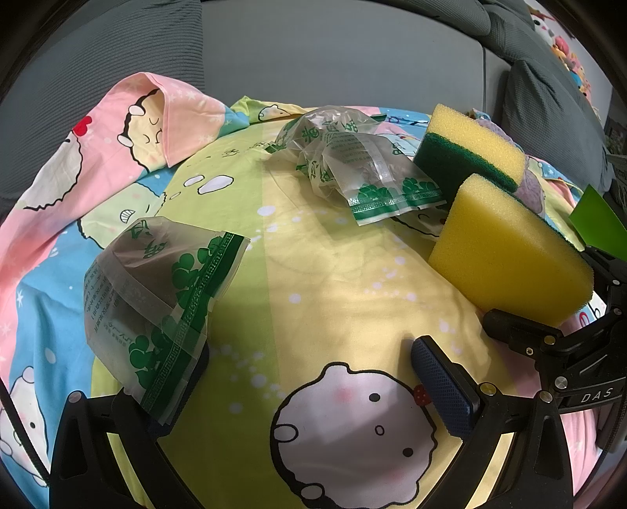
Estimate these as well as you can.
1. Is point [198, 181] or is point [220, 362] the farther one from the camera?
point [198, 181]
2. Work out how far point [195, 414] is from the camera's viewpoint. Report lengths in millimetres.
84 mm
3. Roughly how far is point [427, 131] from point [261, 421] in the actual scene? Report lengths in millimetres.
162 mm
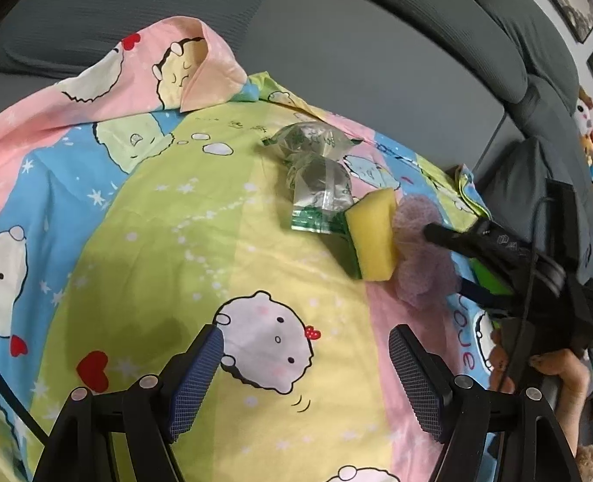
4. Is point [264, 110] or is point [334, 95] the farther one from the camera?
point [334, 95]
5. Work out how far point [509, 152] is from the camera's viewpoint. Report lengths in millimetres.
598 mm
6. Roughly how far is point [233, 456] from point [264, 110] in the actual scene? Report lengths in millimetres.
497 mm
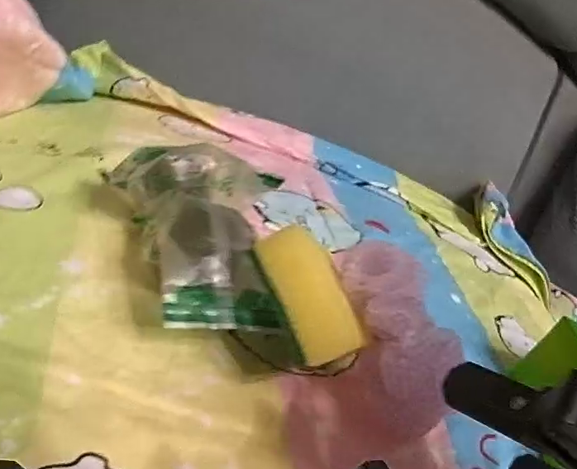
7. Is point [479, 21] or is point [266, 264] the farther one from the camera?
point [479, 21]
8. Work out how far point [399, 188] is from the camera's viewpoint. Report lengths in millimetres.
648 mm
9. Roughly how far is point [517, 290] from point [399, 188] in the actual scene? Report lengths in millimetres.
194 mm
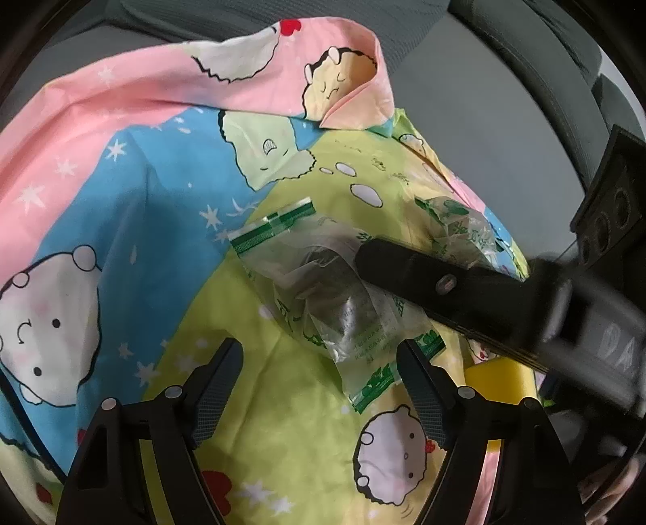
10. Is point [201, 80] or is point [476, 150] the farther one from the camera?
point [476, 150]
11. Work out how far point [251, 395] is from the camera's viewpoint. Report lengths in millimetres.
110 mm
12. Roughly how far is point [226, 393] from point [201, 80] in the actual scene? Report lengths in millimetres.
195 mm
